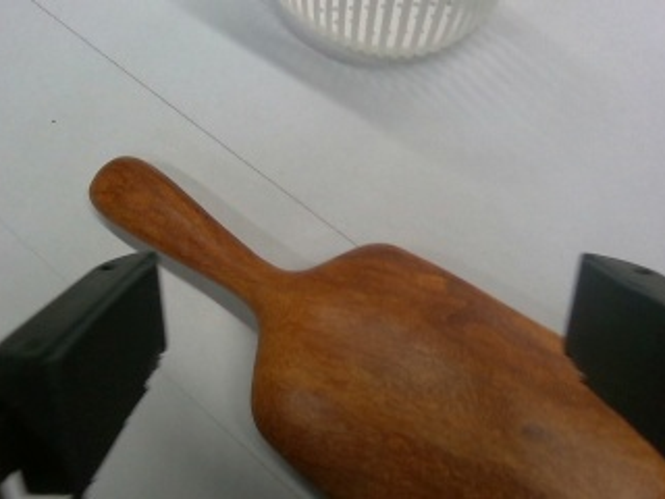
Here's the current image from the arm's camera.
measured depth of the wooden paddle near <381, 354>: 14.2 cm
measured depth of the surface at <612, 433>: 12.7 cm
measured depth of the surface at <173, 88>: 22.1 cm
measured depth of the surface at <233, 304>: 19.2 cm
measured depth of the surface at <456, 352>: 14.0 cm
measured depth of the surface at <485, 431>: 13.0 cm
